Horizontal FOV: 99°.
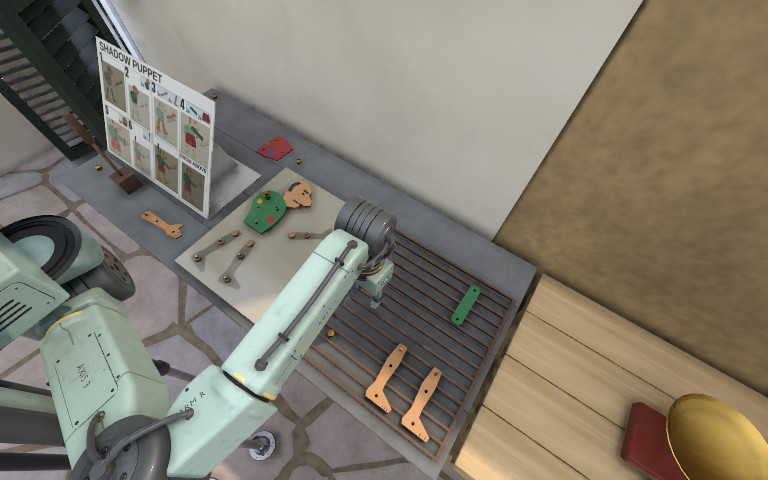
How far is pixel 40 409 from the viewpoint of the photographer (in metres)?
0.405

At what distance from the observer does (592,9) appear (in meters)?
0.438

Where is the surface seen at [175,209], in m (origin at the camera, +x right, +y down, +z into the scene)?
(-0.551, -0.081, 0.867)

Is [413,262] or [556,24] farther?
[413,262]

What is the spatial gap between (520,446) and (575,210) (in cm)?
48.0

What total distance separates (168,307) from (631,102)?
1831 millimetres

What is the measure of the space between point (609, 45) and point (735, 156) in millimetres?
236

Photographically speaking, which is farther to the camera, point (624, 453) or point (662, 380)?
point (662, 380)

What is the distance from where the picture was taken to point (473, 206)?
2.731 ft

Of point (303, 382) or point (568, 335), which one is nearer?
point (568, 335)

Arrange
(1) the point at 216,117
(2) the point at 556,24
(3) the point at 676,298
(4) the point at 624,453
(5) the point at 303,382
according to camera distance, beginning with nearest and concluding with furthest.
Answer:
(2) the point at 556,24, (4) the point at 624,453, (3) the point at 676,298, (1) the point at 216,117, (5) the point at 303,382

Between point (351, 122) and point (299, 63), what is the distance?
0.190 metres

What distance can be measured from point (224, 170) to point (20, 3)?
72.6 cm

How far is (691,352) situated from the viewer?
75.6cm

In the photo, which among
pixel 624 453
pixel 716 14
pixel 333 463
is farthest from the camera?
pixel 333 463

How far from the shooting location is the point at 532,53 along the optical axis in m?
0.515

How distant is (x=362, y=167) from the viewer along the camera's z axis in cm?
99.0

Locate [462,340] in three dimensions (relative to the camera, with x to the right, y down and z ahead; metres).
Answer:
(0.173, 0.222, 0.723)

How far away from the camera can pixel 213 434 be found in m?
0.316

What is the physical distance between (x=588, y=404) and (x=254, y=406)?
2.244 feet

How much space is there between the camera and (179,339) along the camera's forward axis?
1.482 metres

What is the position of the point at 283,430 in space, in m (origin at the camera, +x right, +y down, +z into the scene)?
(-0.404, 0.765, 1.317)

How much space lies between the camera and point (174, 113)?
30.30 inches
